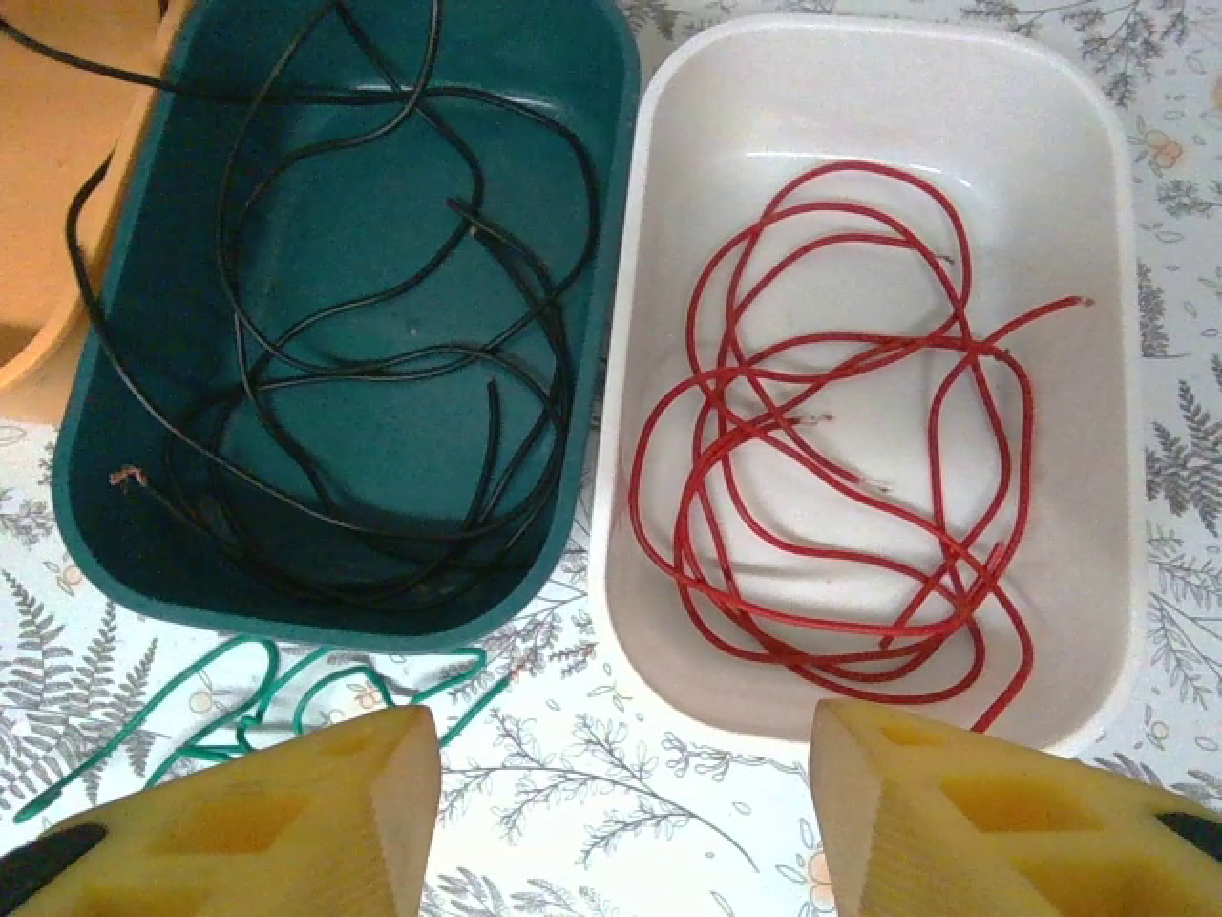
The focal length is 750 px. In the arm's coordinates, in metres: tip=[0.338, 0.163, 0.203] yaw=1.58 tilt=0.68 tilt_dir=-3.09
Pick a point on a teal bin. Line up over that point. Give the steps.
Teal bin: at (354, 218)
Going straight down, the gripper lands at: (635, 687)
Offset right in the image ≈ -0.114 m
Offset up in the image ≈ 0.186 m
Image right, in the arm's axes = (cos(yaw), sin(yaw)) = (cos(1.58), sin(1.58)) = (-0.009, 1.000)
Image up, in the arm's axes = (-sin(yaw), cos(yaw)) = (-1.000, -0.009)
Move = offset right * image right + offset up * image up = -0.114 * (-0.009, 1.000) + 0.186 * (-1.000, -0.009) = (-0.185, -0.116) m
New position = tip + move = (0.338, 0.163) + (-0.185, -0.116) = (0.153, 0.047) m
Length of the move = sqrt((-0.185)^2 + (-0.116)^2) = 0.218 m
Lined up to begin with (within 0.02 m)? 0.218 >= 0.02, so no
